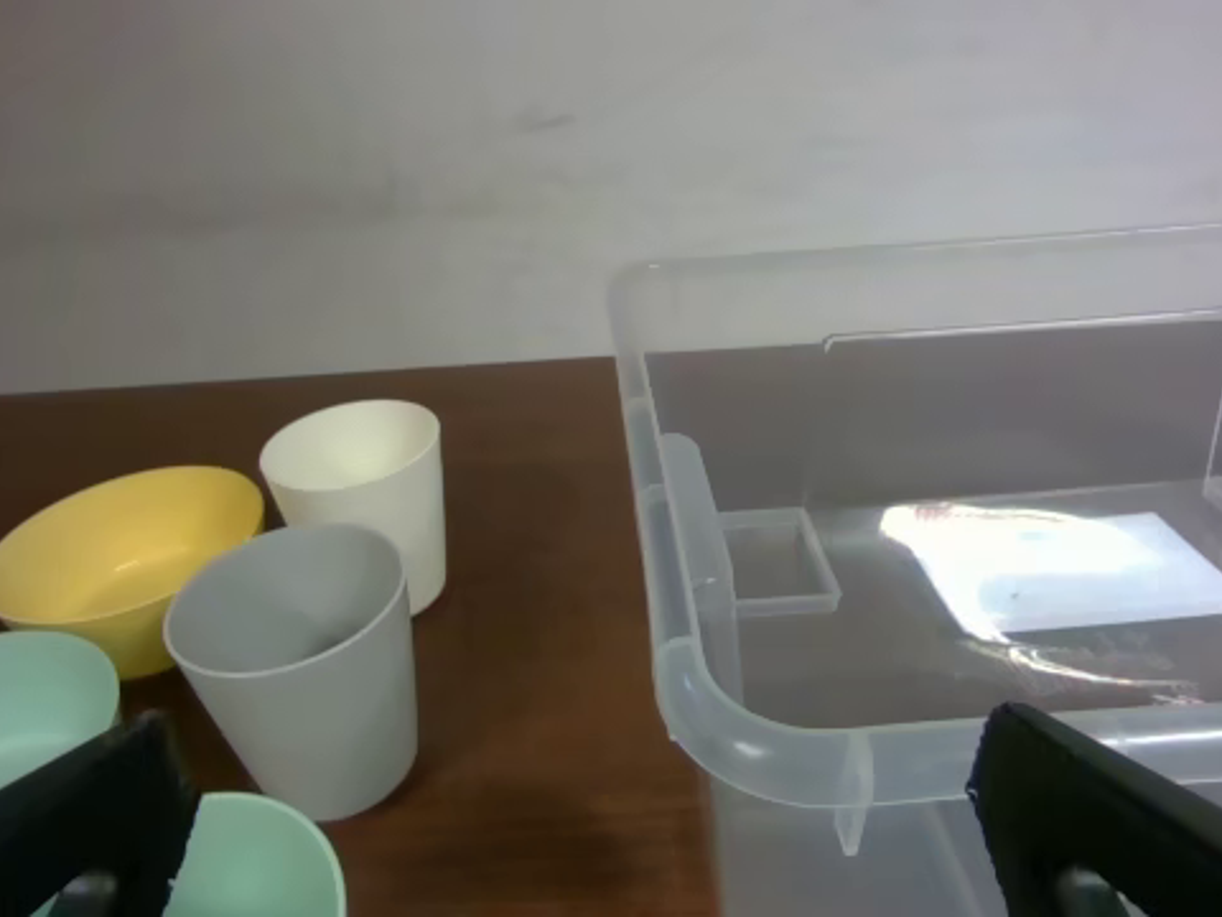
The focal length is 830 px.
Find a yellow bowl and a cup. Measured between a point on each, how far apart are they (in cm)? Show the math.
Yellow bowl: pixel (87, 571), depth ≈ 40.0 cm
Cup: pixel (352, 459), depth ≈ 37.8 cm
Offset across the image ≈ 14.7 cm
Depth offset = 40.0 - 37.8 = 2.2 cm
Total distance = sqrt(offset across the image^2 + depth offset^2) = sqrt(14.7^2 + 2.2^2) = 14.9 cm
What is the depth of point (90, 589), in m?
0.398
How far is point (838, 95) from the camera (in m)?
0.540
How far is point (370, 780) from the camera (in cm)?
28.4
